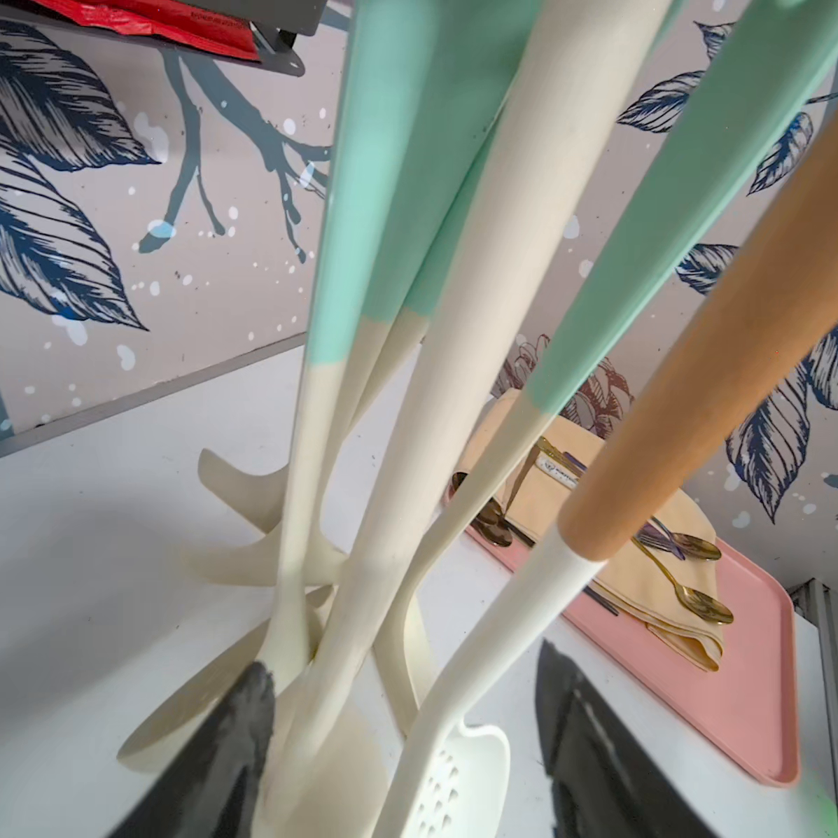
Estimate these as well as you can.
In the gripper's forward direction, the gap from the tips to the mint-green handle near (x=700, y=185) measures 1.6 inches.
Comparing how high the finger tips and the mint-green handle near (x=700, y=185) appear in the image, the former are lower.
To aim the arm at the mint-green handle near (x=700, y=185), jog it 2.3 inches to the right and 3.3 inches up.
